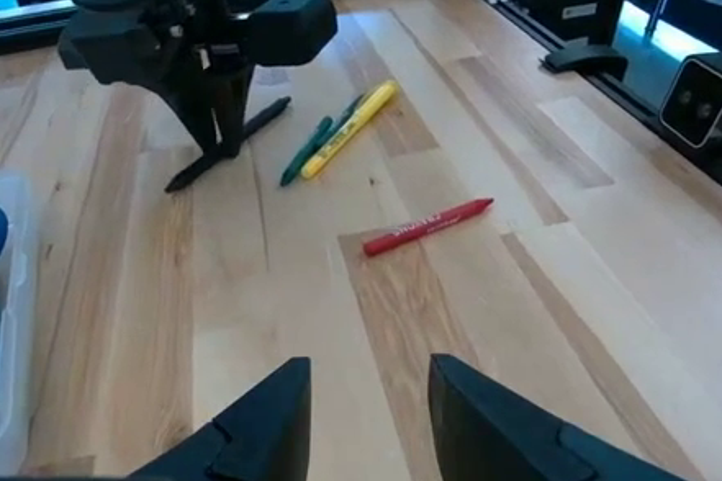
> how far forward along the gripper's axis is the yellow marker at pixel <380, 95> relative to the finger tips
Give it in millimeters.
The yellow marker at pixel <380, 95>: 351 millimeters.
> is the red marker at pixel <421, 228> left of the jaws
No.
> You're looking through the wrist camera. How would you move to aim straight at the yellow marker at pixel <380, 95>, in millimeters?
33 millimeters right and 57 millimeters up, then it's aligned.
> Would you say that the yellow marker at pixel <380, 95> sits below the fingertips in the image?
No.
